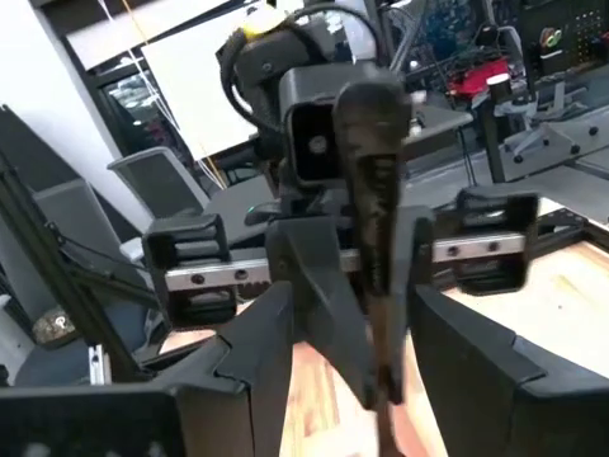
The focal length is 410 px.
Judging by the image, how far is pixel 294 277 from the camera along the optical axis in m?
0.18

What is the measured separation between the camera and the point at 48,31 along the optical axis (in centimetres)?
303.6

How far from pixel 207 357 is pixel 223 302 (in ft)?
0.50

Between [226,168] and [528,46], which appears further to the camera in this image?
[226,168]

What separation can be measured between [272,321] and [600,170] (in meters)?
3.21

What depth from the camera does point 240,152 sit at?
3.20 m

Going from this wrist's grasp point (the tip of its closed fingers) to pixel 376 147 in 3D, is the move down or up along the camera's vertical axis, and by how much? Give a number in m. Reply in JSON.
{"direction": "up", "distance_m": 0.039}

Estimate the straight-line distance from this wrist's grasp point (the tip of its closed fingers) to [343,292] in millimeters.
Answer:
49

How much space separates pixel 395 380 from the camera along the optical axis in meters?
0.13

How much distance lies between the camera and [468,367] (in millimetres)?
72

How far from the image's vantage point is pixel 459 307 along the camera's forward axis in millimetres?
87

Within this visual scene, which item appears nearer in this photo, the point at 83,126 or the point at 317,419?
the point at 317,419

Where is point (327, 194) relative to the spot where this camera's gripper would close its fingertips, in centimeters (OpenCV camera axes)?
(-0.3, -3.6, 10.1)

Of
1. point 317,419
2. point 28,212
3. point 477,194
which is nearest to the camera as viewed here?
point 477,194

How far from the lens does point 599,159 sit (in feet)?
9.02

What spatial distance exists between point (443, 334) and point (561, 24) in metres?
2.34

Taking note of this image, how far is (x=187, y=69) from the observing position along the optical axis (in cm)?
294.6

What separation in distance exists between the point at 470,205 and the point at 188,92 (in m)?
3.09

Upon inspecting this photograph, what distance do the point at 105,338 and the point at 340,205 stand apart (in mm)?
538

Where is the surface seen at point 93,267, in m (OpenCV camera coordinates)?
(-0.296, 0.054, 0.588)

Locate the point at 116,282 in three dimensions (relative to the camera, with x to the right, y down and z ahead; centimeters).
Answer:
(-26.3, 7.6, 58.5)

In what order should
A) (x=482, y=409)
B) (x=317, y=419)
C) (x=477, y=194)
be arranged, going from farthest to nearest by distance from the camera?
1. (x=317, y=419)
2. (x=477, y=194)
3. (x=482, y=409)

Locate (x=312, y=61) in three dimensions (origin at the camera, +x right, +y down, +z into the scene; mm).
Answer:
(5, -96, 236)

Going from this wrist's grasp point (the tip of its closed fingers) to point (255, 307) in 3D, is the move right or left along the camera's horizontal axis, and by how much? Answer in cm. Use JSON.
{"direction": "left", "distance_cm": 2.6}

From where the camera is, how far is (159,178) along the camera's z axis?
80.11 inches

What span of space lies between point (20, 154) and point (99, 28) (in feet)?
3.73

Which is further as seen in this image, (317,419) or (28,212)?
(28,212)
